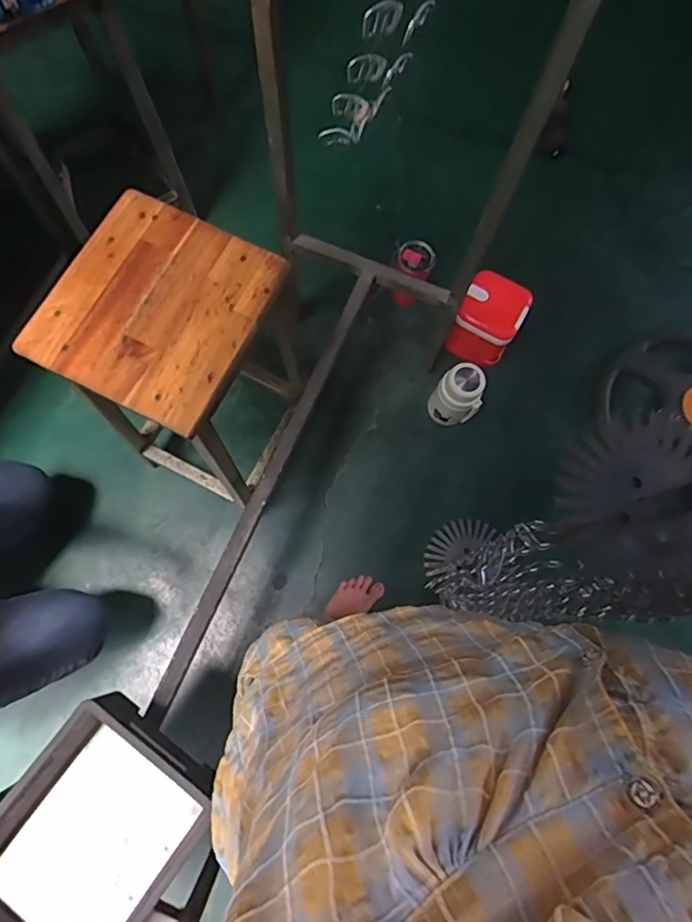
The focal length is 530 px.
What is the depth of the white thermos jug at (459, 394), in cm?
126.3
